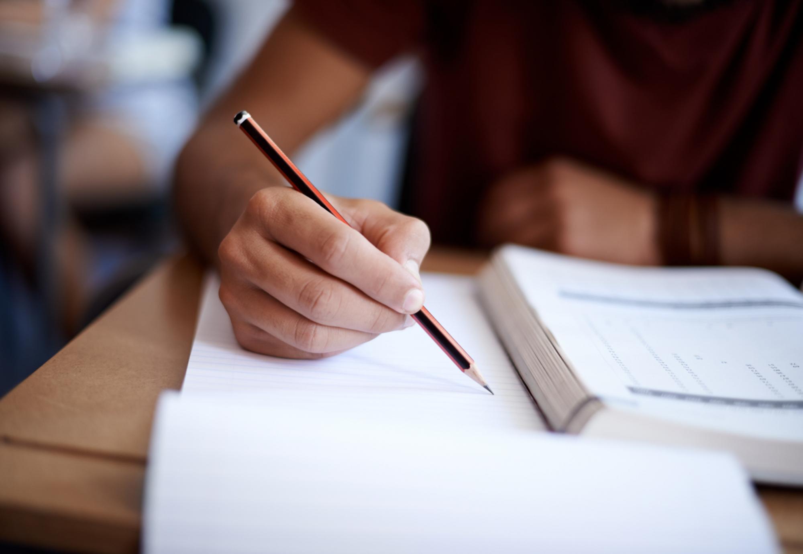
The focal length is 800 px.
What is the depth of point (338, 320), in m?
0.347
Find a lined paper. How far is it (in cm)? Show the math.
Position in the image: (375, 367)
Endpoints: (192, 357), (519, 379)
Apparent span = √((519 - 192)² + (379 - 357)²) = 328 px
Physical span ≈ 14.8 cm
Distance = focal length × physical span / apparent span = 800 × 14.8 / 328 = 36.1 cm
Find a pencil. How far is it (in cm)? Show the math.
Position in the image: (326, 205)
Endpoints: (237, 114), (492, 393)
Apparent span = √((492 - 237)² + (393 - 114)²) = 378 px
Physical span ≈ 16.8 cm
Distance = focal length × physical span / apparent span = 800 × 16.8 / 378 = 35.6 cm
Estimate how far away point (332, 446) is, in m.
0.280
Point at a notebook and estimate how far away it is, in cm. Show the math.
Position in the image: (412, 457)
Endpoints: (157, 428), (755, 495)
Apparent span = √((755 - 157)² + (495 - 428)²) = 602 px
Physical span ≈ 21.1 cm
Distance = focal length × physical span / apparent span = 800 × 21.1 / 602 = 28.0 cm
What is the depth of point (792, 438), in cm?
30.7
